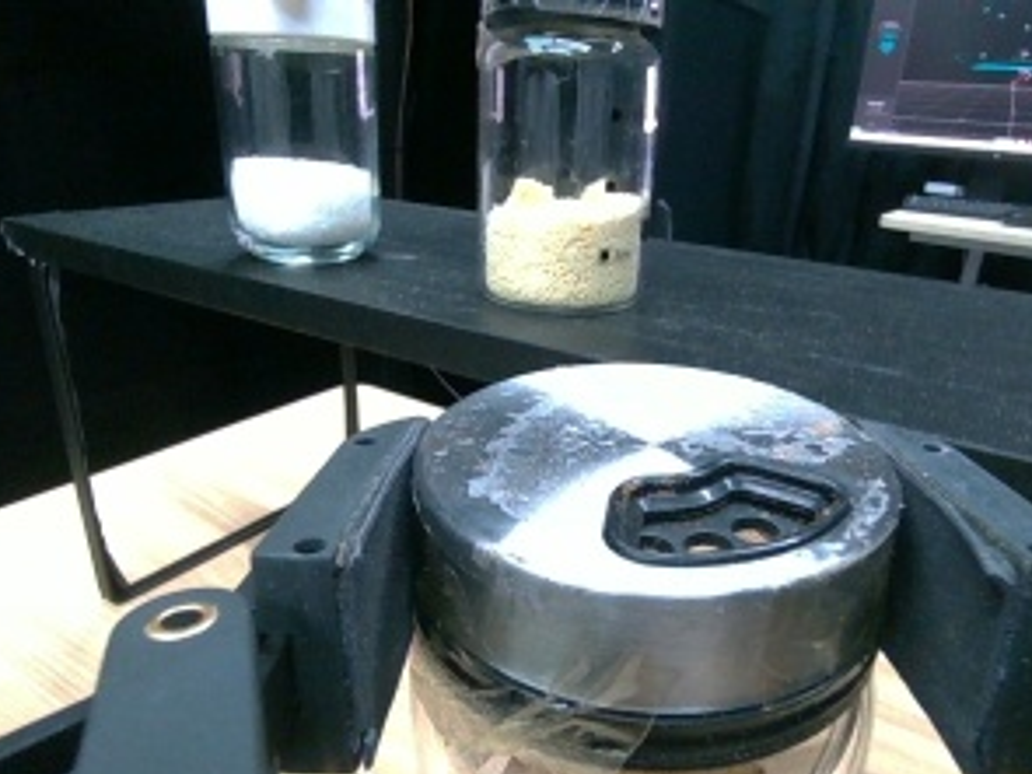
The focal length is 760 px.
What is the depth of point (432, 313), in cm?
24.6
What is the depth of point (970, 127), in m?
1.57
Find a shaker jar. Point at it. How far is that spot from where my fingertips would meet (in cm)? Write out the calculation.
Where the fingertips would meet: at (632, 464), depth ~ 11.2 cm
Shaker jar: at (564, 54), depth ~ 22.3 cm
Ahead = object depth - fingertip depth = 22.3 - 11.2 = 11.1 cm
Right of the fingertips ~ -1.1 cm
Down from the fingertips ~ -11.4 cm
Distance = sqrt(ahead**2 + right**2 + down**2) = sqrt(11.1**2 + (-1.1)**2 + (-11.4)**2) = 15.9 cm
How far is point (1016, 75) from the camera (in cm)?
150.7
